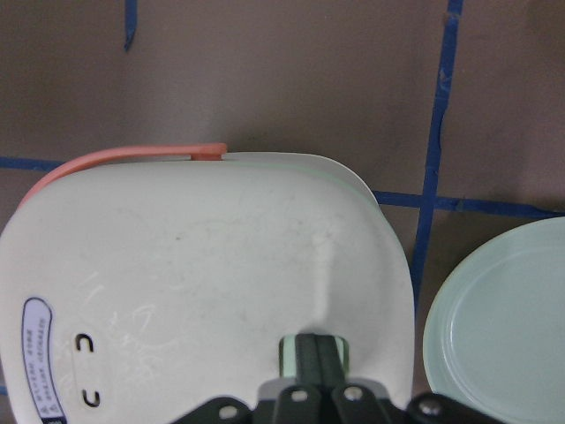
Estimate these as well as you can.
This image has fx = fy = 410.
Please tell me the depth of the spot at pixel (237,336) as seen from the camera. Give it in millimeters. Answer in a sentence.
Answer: The distance between the lens and the spot at pixel (237,336) is 155 millimeters.
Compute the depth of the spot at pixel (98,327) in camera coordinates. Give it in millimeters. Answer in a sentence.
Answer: Relative to the camera, the spot at pixel (98,327) sits at a depth of 163 millimeters.
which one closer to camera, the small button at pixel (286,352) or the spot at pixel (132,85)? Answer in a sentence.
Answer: When the small button at pixel (286,352) and the spot at pixel (132,85) are compared by distance to the camera, the closer is the small button at pixel (286,352).
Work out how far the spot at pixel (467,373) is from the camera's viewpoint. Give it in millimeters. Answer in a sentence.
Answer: The estimated depth of the spot at pixel (467,373) from the camera is 326 millimeters.
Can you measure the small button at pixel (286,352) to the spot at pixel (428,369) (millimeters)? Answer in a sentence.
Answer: The spot at pixel (428,369) lies at a distance from the small button at pixel (286,352) of about 216 millimeters.
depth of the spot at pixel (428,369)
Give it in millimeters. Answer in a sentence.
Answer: The spot at pixel (428,369) has a depth from the camera of 321 millimeters.
